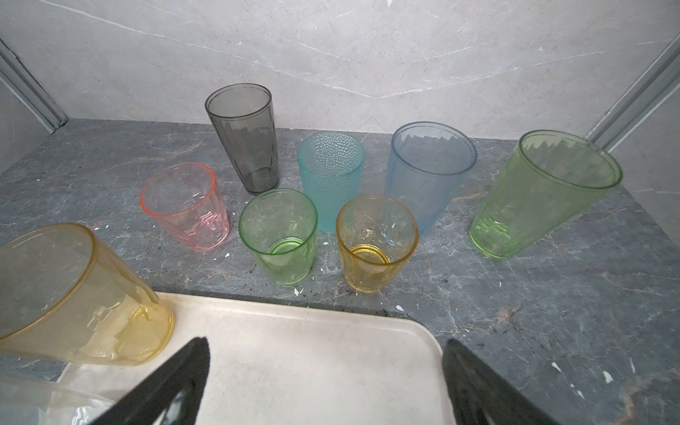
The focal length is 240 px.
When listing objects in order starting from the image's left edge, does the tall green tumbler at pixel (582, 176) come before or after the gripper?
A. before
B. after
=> B.
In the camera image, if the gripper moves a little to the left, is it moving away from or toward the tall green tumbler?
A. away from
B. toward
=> A.
